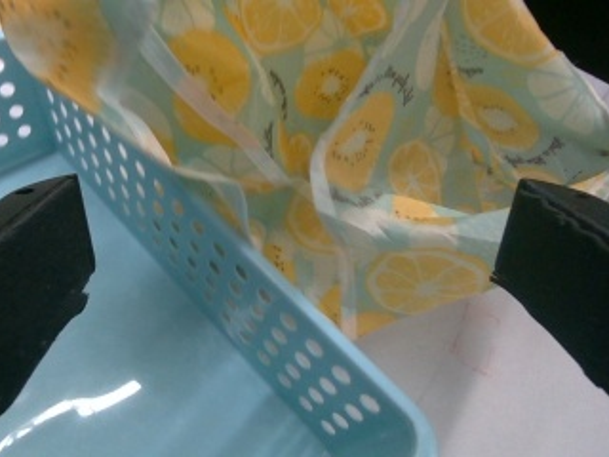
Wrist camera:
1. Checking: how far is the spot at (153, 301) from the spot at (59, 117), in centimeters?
12.6 centimeters
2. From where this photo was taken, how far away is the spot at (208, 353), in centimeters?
22.4 centimeters
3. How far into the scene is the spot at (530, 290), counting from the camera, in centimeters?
8.1 centimeters
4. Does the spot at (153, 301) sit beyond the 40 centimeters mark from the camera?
No
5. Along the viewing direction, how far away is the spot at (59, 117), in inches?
9.4 inches
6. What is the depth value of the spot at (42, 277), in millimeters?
67 millimeters
